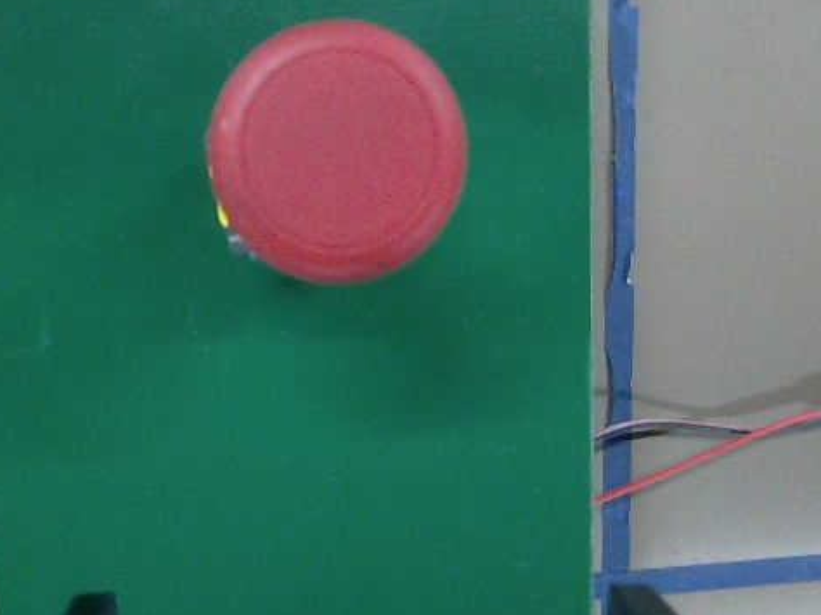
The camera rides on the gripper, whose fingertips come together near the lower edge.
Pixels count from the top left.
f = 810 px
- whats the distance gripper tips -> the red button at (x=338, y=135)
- 9.2 centimeters.
